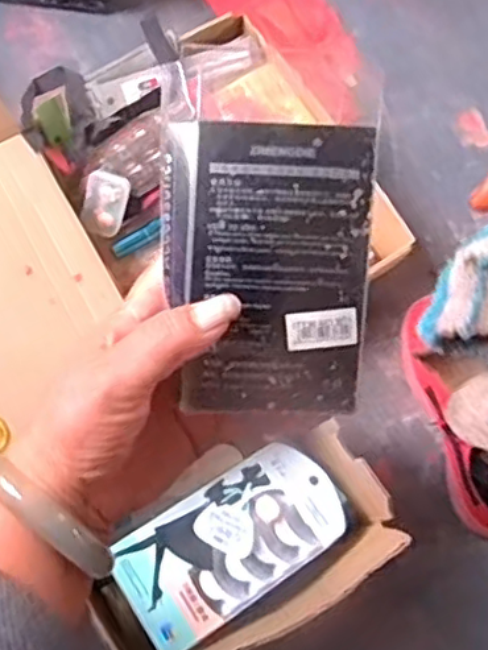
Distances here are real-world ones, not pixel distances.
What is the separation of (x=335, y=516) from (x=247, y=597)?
9.5cm

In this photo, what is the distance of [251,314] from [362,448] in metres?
0.541

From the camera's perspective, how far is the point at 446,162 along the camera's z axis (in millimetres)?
922

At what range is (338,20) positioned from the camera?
37.33 inches

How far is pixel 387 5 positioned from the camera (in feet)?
3.125

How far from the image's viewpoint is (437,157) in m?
0.923

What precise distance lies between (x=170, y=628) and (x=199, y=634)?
21 millimetres

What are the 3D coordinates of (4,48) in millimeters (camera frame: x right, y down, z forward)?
(-290, -338, 867)

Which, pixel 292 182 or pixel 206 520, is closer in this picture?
pixel 292 182

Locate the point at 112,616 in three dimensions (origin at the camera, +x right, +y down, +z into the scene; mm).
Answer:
(-110, 238, 633)

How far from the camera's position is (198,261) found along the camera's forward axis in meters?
0.310

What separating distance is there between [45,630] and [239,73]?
65.7cm

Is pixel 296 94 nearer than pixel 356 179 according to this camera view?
No

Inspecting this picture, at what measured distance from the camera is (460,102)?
0.941 m

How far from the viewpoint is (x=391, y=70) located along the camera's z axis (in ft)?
3.043

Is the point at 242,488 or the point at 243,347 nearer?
the point at 243,347

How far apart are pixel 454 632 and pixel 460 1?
72.8cm

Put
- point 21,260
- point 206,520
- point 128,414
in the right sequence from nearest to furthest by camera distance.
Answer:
1. point 128,414
2. point 206,520
3. point 21,260

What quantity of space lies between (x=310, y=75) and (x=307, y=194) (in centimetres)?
65.2

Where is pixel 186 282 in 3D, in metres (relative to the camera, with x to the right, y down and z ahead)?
(-0.024, -0.018, 0.310)

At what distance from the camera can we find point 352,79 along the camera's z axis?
922mm

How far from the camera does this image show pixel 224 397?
318mm

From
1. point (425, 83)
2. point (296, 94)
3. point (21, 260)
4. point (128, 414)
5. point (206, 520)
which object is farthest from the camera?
point (425, 83)
